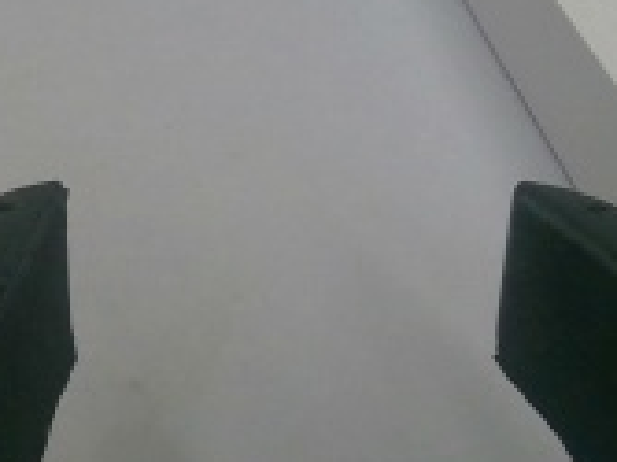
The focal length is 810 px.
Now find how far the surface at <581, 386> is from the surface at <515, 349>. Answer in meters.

0.013 m.

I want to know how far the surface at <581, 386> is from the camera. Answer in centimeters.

9.0 cm.

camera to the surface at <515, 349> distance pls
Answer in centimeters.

10.2 cm.

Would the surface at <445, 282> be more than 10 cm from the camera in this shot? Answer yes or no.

Yes.

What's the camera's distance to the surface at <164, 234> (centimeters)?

18.6 cm.

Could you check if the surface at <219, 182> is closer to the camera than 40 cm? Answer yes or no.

Yes.

